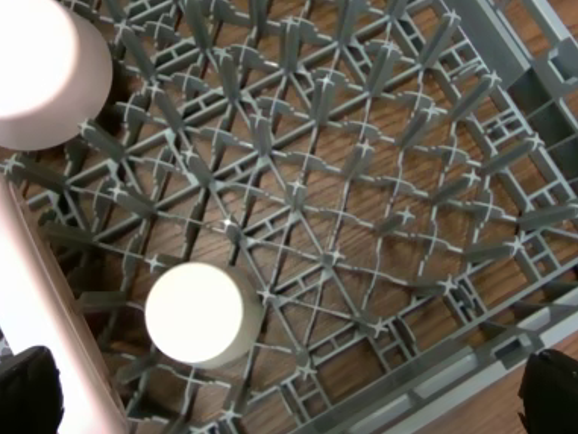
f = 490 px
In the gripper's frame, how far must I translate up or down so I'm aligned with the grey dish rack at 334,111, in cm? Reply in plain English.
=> The up/down move of the end effector in its own frame that lines it up with the grey dish rack at 334,111 is 3.5 cm down.
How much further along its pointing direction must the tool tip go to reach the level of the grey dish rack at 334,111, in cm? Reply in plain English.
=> Depth-wise, along the approach, the grey dish rack at 334,111 lies in front of the fingers by 33.6 cm.
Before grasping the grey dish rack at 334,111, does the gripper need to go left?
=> No.
